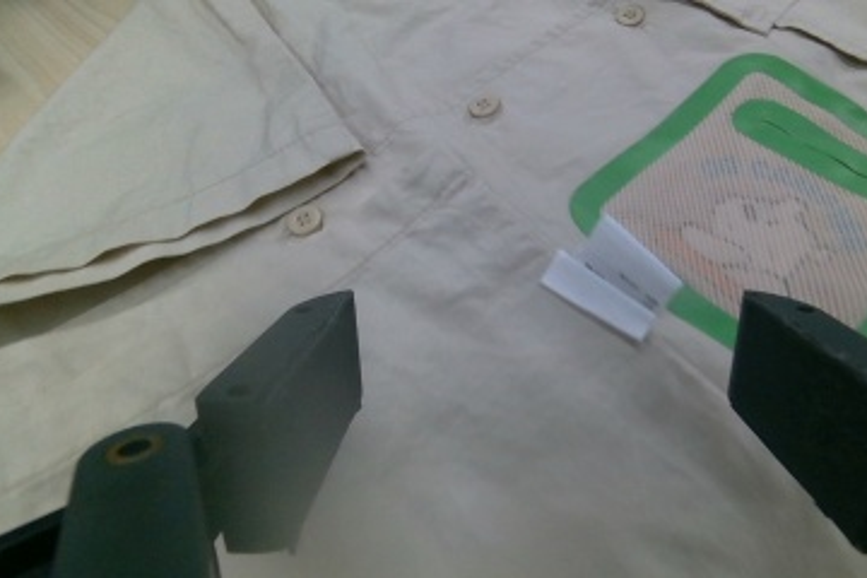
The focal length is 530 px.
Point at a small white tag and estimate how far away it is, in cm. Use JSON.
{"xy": [615, 282], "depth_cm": 13.5}
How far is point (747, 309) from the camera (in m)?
0.093
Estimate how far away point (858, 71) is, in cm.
18.5
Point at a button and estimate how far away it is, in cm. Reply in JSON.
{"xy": [304, 222], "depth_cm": 16.0}
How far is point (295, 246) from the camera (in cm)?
15.6
